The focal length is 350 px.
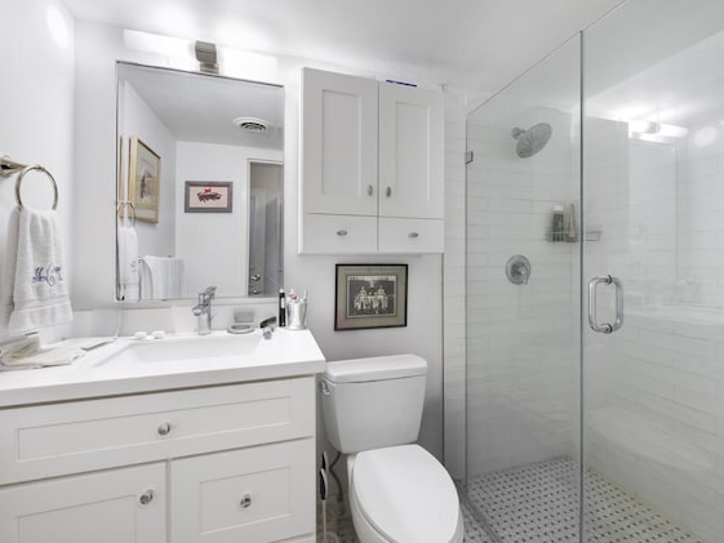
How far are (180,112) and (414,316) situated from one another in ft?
4.88

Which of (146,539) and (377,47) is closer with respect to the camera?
(146,539)

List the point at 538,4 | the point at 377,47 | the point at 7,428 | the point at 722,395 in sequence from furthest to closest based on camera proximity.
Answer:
the point at 377,47 > the point at 538,4 > the point at 722,395 > the point at 7,428

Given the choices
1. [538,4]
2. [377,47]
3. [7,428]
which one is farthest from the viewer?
[377,47]

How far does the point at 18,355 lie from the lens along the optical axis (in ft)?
3.68

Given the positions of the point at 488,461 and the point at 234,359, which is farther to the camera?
the point at 488,461

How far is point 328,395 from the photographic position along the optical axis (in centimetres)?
150

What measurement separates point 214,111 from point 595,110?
5.25 ft

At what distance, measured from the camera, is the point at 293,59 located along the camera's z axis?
5.71ft

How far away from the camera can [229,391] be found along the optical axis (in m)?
1.08

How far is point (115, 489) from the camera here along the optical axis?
999 mm

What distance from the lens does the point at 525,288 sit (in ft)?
5.29

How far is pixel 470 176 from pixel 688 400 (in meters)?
1.35

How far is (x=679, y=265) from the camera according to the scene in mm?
1161

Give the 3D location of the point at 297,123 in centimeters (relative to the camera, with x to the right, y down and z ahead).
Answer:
(-31, -72, 173)

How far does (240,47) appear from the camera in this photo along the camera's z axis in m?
1.67

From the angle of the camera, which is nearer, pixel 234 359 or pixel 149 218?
pixel 234 359

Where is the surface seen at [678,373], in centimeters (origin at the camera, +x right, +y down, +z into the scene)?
(114, 37, 122)

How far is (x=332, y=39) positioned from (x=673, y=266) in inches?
64.8

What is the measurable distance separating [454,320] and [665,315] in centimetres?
96

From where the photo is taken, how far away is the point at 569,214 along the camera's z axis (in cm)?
137

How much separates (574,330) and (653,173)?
0.65 meters

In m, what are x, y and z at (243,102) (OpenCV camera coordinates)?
(-0.55, -0.79, 1.66)
